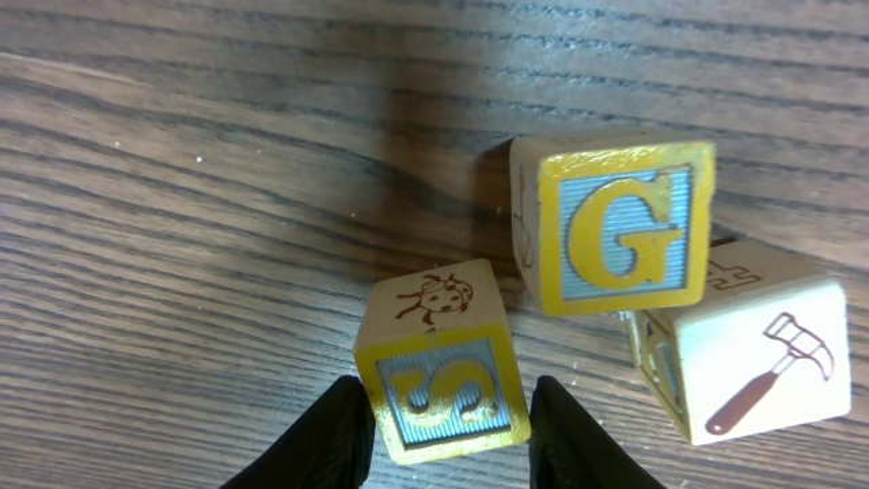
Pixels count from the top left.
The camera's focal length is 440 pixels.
[request] How far is the yellow cube @ x=432, y=351 from the end effector fingertips? (in metres) Number only.
[reply] 0.022
